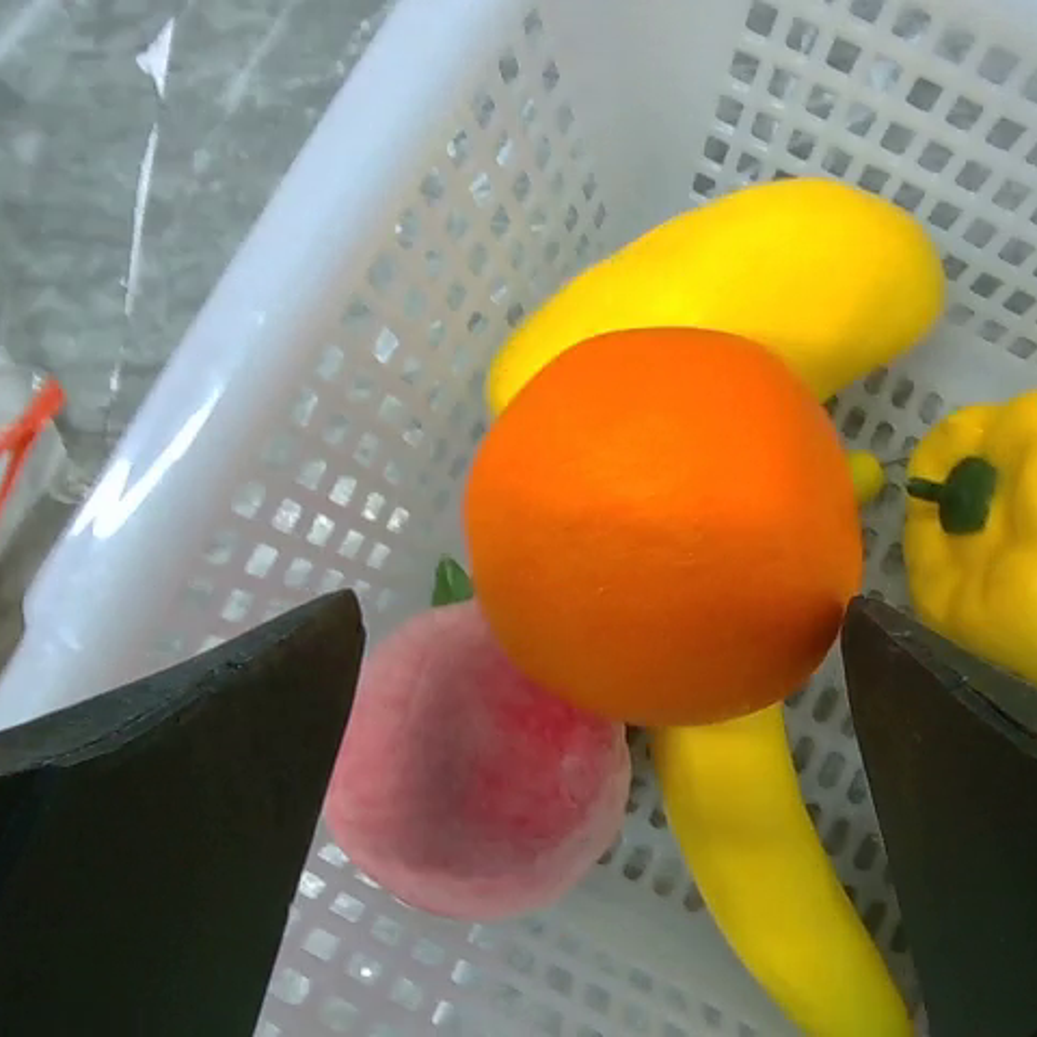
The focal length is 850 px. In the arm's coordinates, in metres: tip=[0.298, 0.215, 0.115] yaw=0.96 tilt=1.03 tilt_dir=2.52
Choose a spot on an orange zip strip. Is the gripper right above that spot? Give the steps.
Orange zip strip: pixel (18, 437)
Where the gripper would land: (598, 619)
Gap right in the image ~ -0.177 m
Gap up in the image ~ 0.056 m
Image right, in the arm's axes = (cos(yaw), sin(yaw)) = (cos(0.96), sin(0.96)) = (0.574, 0.819)
Image up, in the arm's axes = (-sin(yaw), cos(yaw)) = (-0.819, 0.574)
Move = gap right * image right + gap up * image up = -0.177 * (0.574, 0.819) + 0.056 * (-0.819, 0.574) = (-0.147, -0.113) m
Goal = tip + move = (0.298, 0.215) + (-0.147, -0.113) = (0.151, 0.102) m
Distance to move = sqrt((-0.147)**2 + (-0.113)**2) = 0.185 m
Lined up (within 0.02 m)? 0.185 >= 0.02, so no
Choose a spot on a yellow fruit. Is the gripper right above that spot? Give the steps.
Yellow fruit: pixel (819, 271)
Where the gripper would land: (598, 619)
Gap right in the image ~ 0.050 m
Gap up in the image ~ 0.082 m
Image right, in the arm's axes = (cos(yaw), sin(yaw)) = (cos(0.96), sin(0.96)) = (0.574, 0.819)
Image up, in the arm's axes = (-sin(yaw), cos(yaw)) = (-0.819, 0.574)
Move = gap right * image right + gap up * image up = 0.050 * (0.574, 0.819) + 0.082 * (-0.819, 0.574) = (-0.038, 0.088) m
Goal = tip + move = (0.298, 0.215) + (-0.038, 0.088) = (0.260, 0.303) m
Distance to move = sqrt((-0.038)**2 + 0.088**2) = 0.096 m
Lined up (within 0.02 m)? 0.096 >= 0.02, so no
